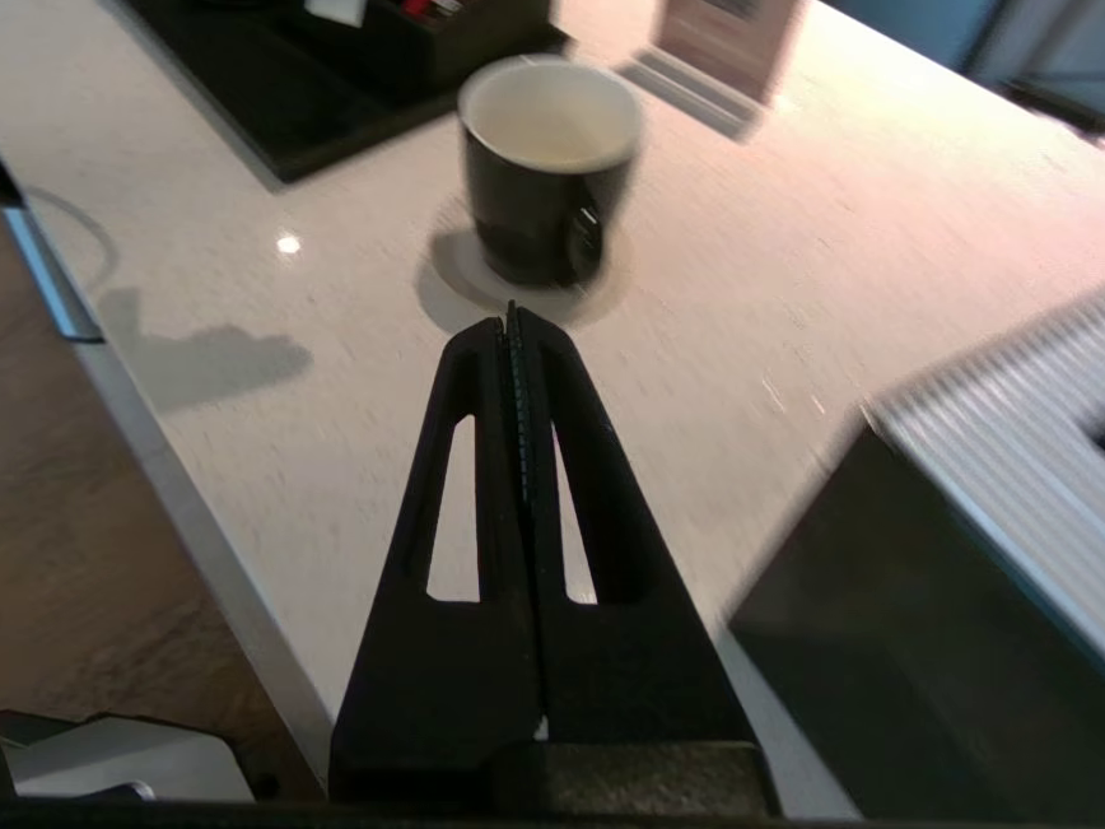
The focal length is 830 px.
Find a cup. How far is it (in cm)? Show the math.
Position in the image: (546, 107)
Edges: (548, 56), (557, 284)
Size in pixels = √((557 − 548)² + (284 − 56)²) = 228 px
Physical size ≈ 11.8 cm
Depth = focal length × physical size / size in pixels = 830 × 11.8 / 228 = 43.0 cm
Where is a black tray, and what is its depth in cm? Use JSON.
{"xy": [309, 117], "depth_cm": 56.0}
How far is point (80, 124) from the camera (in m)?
0.58
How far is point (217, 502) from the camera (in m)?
0.39
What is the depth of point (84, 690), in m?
1.23
